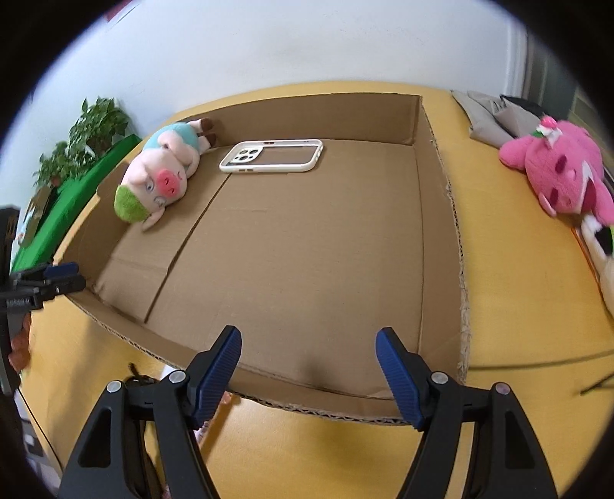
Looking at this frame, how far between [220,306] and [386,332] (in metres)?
0.154

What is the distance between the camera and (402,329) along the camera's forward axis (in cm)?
16.7

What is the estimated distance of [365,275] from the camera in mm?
198

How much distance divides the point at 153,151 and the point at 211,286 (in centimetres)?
21.6

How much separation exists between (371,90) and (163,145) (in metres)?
0.548

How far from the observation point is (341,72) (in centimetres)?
56.9

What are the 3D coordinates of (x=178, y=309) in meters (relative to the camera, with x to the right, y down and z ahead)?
(-0.129, 0.045, 0.207)

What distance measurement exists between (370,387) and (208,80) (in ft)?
3.364

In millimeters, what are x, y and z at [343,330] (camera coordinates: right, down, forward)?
(27, 51, 175)

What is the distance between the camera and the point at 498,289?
6.69 inches

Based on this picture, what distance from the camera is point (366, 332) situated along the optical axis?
0.562 ft

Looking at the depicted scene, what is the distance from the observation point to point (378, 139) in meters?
0.309

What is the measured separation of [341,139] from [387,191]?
14.0 cm

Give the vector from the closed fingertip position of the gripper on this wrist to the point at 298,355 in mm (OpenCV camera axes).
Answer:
(-9, 32, 40)

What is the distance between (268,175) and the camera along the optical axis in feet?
0.981

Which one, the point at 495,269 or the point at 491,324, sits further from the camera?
the point at 495,269

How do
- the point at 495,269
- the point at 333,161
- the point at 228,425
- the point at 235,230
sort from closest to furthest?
1. the point at 228,425
2. the point at 495,269
3. the point at 235,230
4. the point at 333,161

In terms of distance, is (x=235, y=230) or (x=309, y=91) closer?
(x=235, y=230)

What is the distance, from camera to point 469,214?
223mm

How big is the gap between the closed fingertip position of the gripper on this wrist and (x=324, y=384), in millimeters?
58

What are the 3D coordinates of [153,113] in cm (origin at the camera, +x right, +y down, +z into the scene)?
(-73.9, -72.1, 76.4)

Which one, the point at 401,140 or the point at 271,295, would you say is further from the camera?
the point at 401,140

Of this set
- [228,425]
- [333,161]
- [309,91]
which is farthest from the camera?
[309,91]

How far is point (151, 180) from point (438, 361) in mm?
348

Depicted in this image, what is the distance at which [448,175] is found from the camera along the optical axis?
263mm

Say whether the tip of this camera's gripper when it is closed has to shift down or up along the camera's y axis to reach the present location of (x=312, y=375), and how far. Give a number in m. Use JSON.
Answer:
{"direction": "down", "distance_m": 0.045}

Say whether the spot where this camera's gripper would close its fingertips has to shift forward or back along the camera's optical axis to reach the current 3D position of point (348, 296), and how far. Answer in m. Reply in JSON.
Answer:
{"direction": "forward", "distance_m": 0.061}
